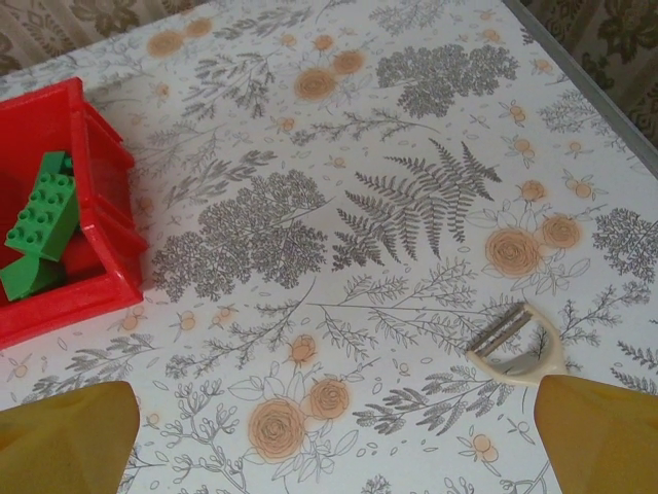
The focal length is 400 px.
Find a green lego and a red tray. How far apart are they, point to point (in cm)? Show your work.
Green lego: pixel (46, 223), depth ≈ 29.0 cm
Red tray: pixel (48, 118), depth ≈ 32.7 cm
Difference in the image plane ≈ 9.2 cm
Depth difference = 32.7 - 29.0 = 3.7 cm
Distance = sqrt(difference in the image plane^2 + depth difference^2) = sqrt(9.2^2 + 3.7^2) = 9.9 cm
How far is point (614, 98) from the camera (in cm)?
39.8
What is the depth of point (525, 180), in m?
0.33
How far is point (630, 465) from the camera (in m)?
0.07
